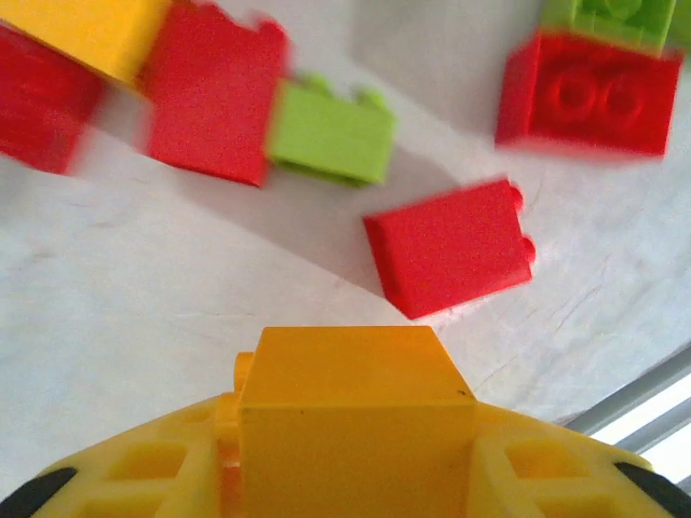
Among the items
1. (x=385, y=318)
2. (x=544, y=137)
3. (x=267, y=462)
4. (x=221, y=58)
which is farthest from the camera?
(x=385, y=318)

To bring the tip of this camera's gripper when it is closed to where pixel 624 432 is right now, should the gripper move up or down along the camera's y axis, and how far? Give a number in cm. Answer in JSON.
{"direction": "down", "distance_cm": 3.1}

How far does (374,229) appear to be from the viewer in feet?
0.425

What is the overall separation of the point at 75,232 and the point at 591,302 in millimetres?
184

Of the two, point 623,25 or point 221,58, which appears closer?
point 221,58

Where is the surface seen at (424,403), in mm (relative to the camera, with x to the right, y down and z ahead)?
(13, 22, 64)

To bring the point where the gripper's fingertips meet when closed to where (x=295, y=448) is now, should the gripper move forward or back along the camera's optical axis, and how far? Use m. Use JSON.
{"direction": "back", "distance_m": 0.029}

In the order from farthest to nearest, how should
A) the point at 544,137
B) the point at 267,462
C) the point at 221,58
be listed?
the point at 544,137, the point at 221,58, the point at 267,462

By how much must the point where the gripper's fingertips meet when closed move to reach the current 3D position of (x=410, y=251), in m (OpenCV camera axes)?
(0.019, -0.038, 0.025)

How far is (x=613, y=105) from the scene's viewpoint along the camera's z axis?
0.130 metres

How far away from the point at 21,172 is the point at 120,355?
0.219 feet

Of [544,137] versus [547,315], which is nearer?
[544,137]

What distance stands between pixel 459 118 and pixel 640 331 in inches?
4.26

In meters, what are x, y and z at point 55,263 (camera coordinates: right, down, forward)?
(-0.093, 0.001, 0.137)

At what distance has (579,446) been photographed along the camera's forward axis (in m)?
0.066

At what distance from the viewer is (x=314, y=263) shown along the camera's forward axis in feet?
0.479

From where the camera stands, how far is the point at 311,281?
146 millimetres

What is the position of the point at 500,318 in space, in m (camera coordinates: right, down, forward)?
(0.059, 0.021, 0.155)

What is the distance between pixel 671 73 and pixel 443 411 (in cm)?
13.4

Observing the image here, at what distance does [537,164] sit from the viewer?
0.151m

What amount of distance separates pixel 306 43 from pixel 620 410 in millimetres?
178

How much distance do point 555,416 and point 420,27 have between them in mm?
150

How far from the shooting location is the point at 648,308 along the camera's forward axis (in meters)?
0.161

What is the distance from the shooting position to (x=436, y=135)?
14.6 centimetres

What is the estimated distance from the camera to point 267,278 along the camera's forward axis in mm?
145

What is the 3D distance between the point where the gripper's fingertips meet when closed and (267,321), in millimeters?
61

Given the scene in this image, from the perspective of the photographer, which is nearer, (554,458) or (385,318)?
(554,458)
